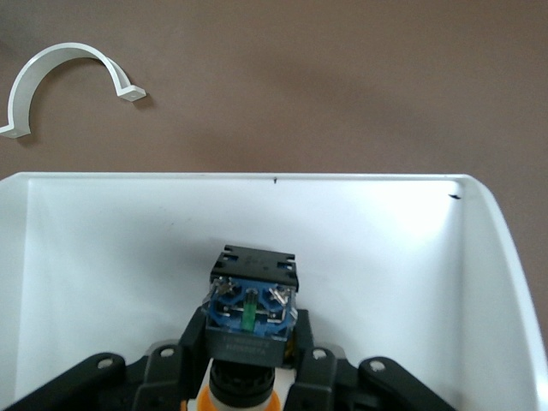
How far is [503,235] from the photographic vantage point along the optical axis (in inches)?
5.71

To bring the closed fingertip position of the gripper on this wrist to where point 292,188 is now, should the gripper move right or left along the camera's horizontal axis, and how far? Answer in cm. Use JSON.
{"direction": "right", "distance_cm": 2.0}

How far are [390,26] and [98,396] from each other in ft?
1.41

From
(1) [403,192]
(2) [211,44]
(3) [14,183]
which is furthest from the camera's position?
(2) [211,44]

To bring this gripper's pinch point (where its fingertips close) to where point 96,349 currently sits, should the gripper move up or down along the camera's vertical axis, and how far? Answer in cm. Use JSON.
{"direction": "down", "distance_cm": 3.1}

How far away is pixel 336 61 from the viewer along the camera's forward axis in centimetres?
38.9

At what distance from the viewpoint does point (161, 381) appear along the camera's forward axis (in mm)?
101

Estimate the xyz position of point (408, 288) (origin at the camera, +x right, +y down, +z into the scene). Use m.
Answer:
(0.070, 0.043, 0.176)

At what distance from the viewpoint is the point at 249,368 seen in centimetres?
13.6

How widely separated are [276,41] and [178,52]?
0.13 m

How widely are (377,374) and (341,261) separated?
3.18 inches

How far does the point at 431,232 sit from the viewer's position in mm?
170

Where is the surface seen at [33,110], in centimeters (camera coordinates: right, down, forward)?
(-33.4, -13.2, 45.3)

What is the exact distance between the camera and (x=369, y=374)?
10.4 centimetres

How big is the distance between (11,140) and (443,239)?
54.9cm

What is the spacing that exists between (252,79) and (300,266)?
29.3 cm

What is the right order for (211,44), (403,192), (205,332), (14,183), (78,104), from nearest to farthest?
1. (205,332)
2. (403,192)
3. (14,183)
4. (211,44)
5. (78,104)

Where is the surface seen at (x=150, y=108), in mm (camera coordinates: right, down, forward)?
(-162, -127, 423)

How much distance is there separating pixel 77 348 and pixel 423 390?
0.21 meters

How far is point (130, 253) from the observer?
20.1 centimetres

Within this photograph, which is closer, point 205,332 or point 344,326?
point 205,332

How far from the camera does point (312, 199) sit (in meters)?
0.18

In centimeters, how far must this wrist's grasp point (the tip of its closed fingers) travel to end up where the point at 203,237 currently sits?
5.9

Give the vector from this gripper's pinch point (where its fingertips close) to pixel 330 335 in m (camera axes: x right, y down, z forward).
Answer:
(0.041, 0.012, 0.020)

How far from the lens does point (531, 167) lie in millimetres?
352

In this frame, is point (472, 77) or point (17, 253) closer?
point (17, 253)
